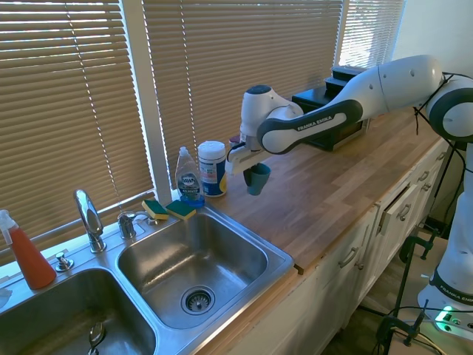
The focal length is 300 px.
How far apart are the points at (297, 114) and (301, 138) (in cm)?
10.1
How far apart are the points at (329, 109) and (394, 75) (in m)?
0.147
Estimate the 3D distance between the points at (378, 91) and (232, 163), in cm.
42.4
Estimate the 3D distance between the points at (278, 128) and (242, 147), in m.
0.189
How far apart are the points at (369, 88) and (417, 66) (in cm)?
9.7
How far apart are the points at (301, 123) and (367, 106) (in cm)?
15.0
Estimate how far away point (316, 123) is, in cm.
69.6
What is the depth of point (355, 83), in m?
0.682
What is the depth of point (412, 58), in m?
0.635
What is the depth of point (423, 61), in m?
0.615
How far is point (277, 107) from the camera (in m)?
0.810
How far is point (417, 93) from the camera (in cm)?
63.2
